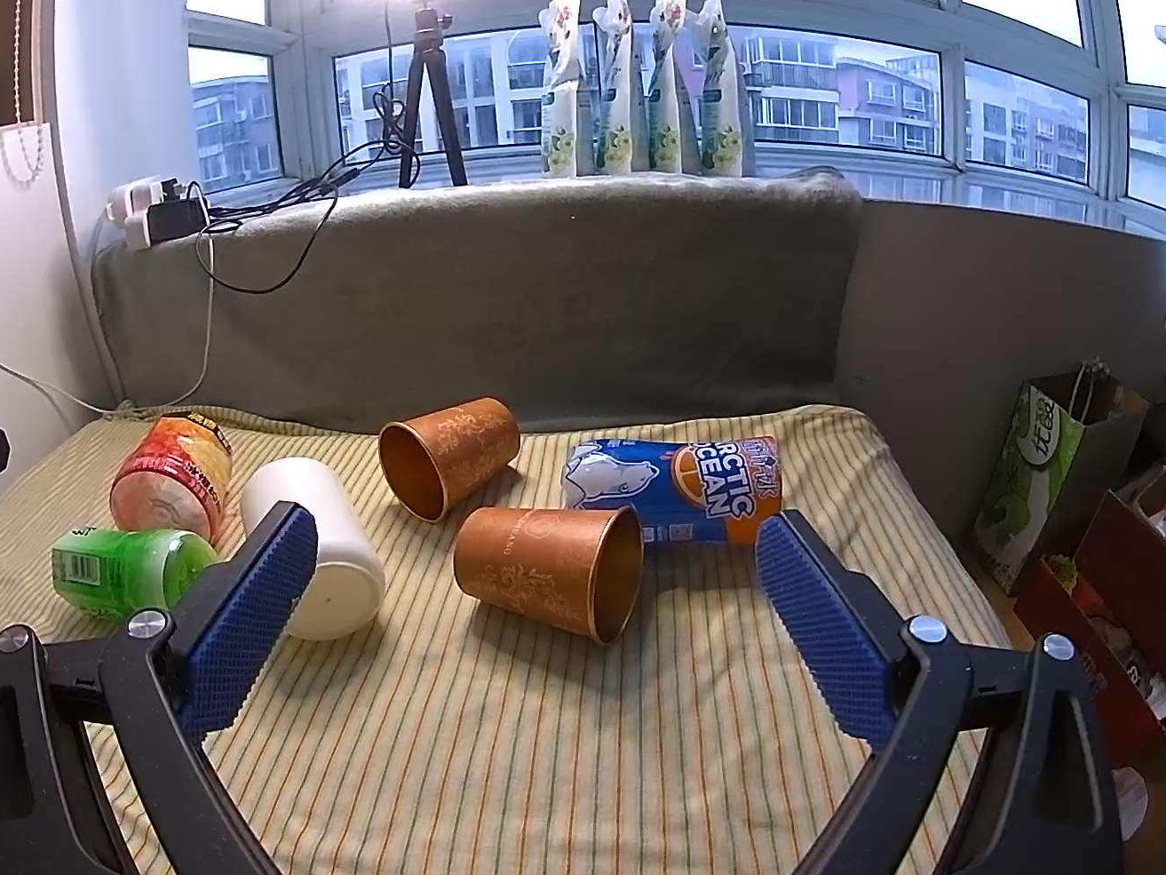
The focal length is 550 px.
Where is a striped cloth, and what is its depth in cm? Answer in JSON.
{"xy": [530, 729], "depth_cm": 20.4}
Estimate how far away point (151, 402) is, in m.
0.556
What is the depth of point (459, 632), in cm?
26.3
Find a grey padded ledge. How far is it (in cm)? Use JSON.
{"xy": [477, 294], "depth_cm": 47.1}
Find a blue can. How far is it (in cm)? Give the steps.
Pixel: (677, 491)
Opposite edges: (672, 442), (672, 544)
Span in pixels = 544 - 442 = 102 px
Physical span ~ 5.7 cm
Depth = focal length * physical span / span in pixels = 550 * 5.7 / 102 = 30.7 cm
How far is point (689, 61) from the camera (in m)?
0.535
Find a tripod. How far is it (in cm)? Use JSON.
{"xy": [429, 35], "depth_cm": 49.2}
